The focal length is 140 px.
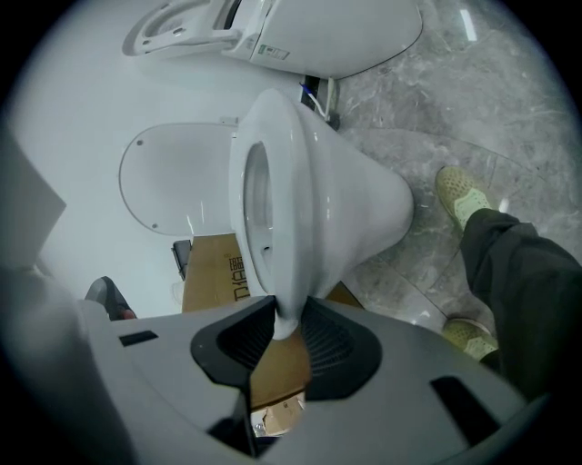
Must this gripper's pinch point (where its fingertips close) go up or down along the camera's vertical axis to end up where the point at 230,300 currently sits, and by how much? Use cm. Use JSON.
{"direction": "down", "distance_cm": 19.7}

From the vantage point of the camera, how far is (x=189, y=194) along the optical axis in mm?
361

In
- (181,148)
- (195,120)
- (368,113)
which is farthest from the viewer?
(195,120)

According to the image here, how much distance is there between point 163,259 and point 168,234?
0.519 m

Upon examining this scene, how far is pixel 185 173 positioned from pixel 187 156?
1.90 inches

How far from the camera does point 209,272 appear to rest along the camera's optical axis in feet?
1.694

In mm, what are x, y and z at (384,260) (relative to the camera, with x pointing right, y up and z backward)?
(320, -103, -414)

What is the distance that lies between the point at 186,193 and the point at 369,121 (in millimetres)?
649

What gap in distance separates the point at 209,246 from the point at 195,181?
390mm

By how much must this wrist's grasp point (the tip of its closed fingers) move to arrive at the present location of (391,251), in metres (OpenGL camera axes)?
(0.334, -0.015, -0.280)

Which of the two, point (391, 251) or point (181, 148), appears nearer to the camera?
point (181, 148)

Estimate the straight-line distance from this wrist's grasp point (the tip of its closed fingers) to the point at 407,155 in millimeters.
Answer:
462

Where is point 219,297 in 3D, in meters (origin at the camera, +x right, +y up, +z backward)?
(-0.258, -0.245, -0.439)

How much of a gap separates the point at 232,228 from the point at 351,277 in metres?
0.528

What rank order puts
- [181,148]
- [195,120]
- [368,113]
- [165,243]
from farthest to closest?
[165,243] → [195,120] → [368,113] → [181,148]

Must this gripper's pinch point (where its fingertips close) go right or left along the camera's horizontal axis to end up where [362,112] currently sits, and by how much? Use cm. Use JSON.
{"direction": "right", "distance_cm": 26.8}

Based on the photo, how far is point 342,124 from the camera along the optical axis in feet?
1.556

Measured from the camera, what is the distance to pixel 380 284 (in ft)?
1.402

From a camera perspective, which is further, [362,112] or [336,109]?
[336,109]

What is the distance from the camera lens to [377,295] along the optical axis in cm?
43.6

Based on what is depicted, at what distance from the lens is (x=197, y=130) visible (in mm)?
277

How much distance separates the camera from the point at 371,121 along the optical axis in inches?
14.07

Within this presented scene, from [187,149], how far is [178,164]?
52 millimetres

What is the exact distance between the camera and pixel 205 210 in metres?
0.406

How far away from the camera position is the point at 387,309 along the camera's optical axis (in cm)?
39.3

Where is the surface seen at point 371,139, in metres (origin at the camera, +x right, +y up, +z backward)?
(0.275, 0.310, -0.379)

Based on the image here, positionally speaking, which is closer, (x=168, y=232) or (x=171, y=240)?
(x=168, y=232)
